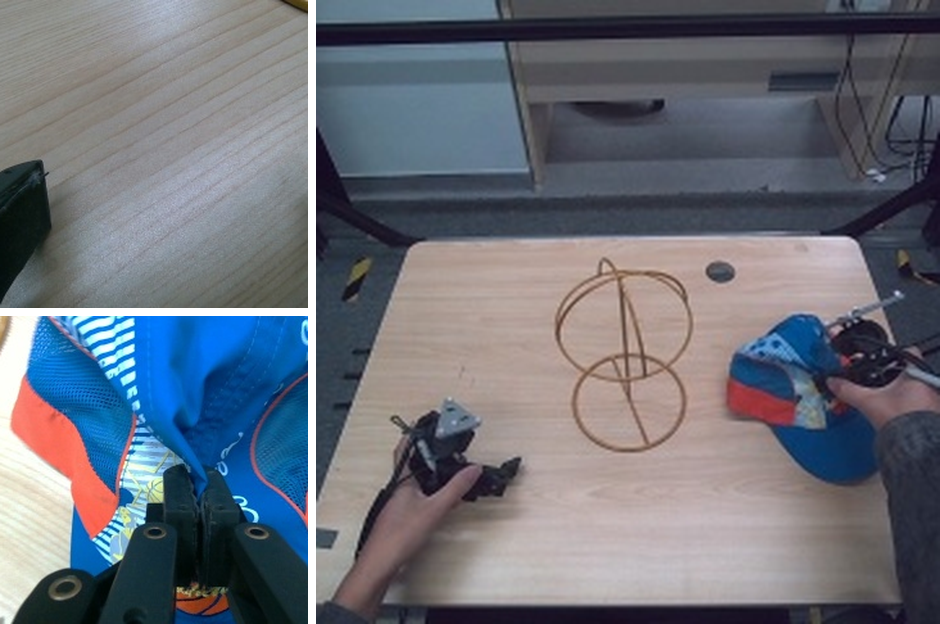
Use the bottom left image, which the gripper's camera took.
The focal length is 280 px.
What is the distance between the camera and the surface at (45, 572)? Approximately 16.8 cm.
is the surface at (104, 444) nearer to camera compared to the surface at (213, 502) No.
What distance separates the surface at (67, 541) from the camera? Approximately 17.0 cm.
